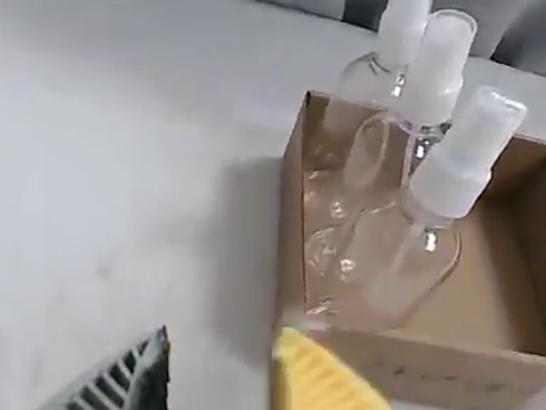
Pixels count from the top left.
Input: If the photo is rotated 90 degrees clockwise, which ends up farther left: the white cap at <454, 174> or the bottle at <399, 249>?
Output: the bottle
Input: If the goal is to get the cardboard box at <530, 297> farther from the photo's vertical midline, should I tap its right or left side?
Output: left
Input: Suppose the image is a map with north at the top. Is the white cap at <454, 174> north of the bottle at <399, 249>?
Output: yes
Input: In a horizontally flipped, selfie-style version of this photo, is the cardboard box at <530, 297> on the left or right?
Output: left
